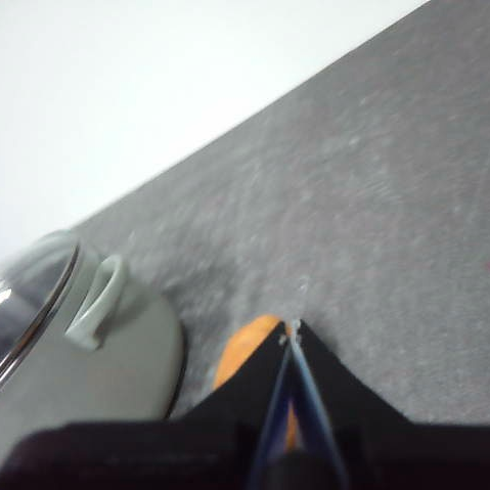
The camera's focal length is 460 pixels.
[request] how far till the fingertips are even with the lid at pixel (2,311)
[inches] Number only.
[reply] 11.5
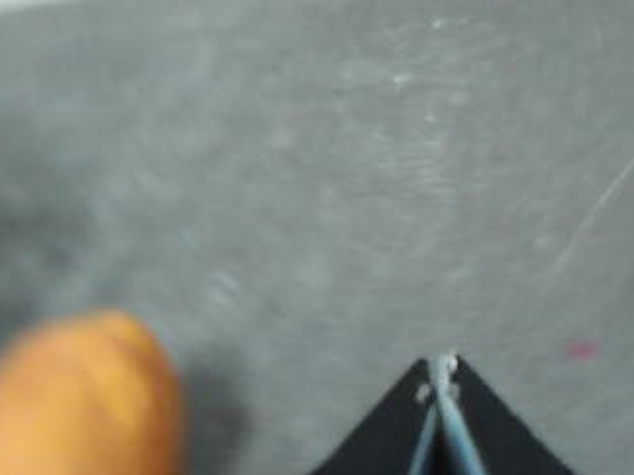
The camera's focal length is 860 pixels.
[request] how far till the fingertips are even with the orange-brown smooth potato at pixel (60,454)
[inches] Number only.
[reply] 3.4
